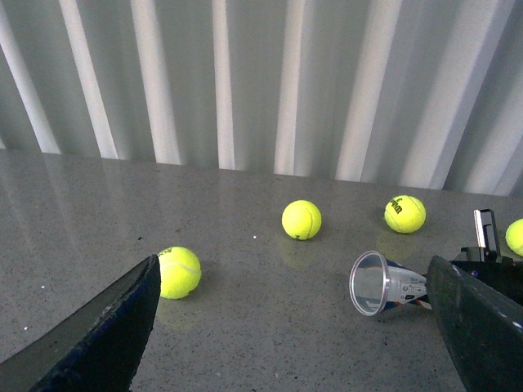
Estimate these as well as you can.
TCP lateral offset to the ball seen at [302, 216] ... Right by 0.06 m
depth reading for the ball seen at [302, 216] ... 0.53 m
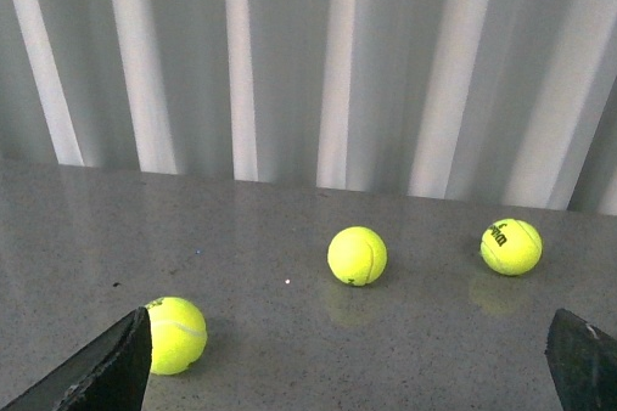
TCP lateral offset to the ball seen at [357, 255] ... Right by 0.05 m
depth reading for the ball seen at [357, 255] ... 0.53 m
